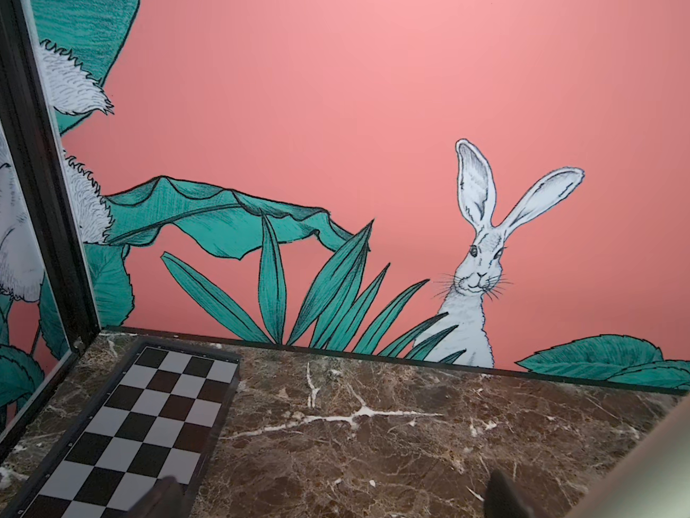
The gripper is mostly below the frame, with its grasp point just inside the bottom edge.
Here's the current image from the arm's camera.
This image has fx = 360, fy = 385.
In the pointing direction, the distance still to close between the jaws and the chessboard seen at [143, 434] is 7.0 inches.
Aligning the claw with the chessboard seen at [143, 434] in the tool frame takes 6.8 inches to the left and 6.8 inches down.
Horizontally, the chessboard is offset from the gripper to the left.
